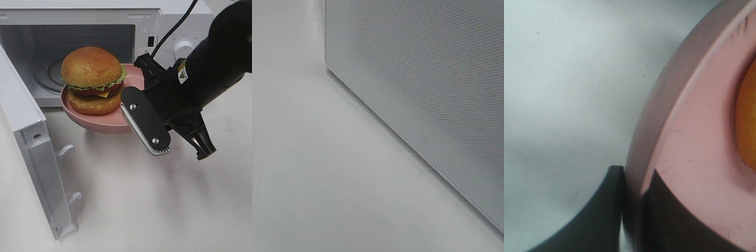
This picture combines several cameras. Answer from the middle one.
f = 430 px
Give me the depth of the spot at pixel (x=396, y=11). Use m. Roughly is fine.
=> 0.39 meters
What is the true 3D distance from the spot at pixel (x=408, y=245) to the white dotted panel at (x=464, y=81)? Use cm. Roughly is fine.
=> 16 centimeters
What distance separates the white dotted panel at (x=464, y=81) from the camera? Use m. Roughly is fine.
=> 0.36 meters
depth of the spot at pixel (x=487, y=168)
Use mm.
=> 383 millimeters
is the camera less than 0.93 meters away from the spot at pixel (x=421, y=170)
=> Yes
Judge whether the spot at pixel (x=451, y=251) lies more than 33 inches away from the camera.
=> No
